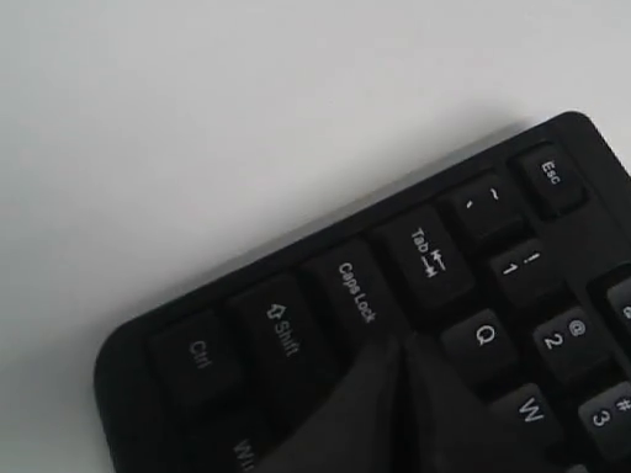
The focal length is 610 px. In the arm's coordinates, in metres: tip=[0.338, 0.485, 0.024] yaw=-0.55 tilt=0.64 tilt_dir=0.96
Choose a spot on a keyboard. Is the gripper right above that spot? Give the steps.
Keyboard: pixel (530, 258)
Spot straight below the gripper: (390, 413)
Offset right in the image ≈ 0.032 m
Offset up in the image ≈ 0.036 m
Image right, in the arm's axes = (cos(yaw), sin(yaw)) = (cos(-0.55), sin(-0.55)) = (0.853, -0.523)
Image up, in the arm's axes = (-sin(yaw), cos(yaw)) = (0.523, 0.853)
Move = offset right × image right + offset up × image up = 0.032 × (0.853, -0.523) + 0.036 × (0.523, 0.853) = (0.046, 0.014) m
Target = tip + move = (0.338, 0.485) + (0.046, 0.014) = (0.384, 0.499) m
Distance to move = √(0.046² + 0.014²) = 0.048 m
Lined up (within 0.02 m)? 0.048 ≥ 0.02, so no
